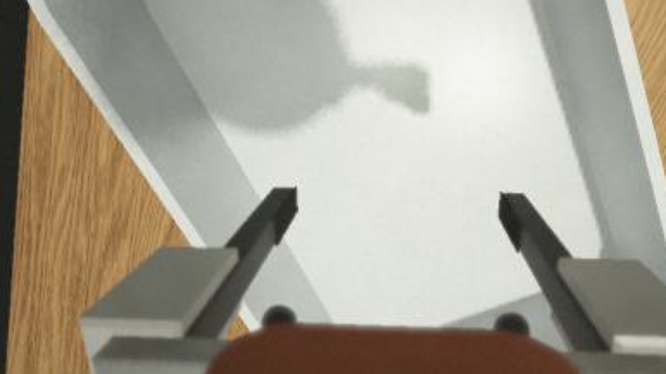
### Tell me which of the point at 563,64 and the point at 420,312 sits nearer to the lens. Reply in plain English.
Looking at the point at 563,64 and the point at 420,312, the camera sits closer to the point at 563,64.

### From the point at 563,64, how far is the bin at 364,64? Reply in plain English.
The point at 563,64 and the bin at 364,64 are 4.1 in apart.

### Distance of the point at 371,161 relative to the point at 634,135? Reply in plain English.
Measured point to point, the point at 634,135 and the point at 371,161 are 5.2 in apart.

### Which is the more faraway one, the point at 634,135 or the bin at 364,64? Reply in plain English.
Of the point at 634,135 and the bin at 364,64, the more distant from the viewpoint is the bin at 364,64.

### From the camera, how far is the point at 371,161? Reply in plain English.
The z-distance from the camera to the point at 371,161 is 9.3 in.

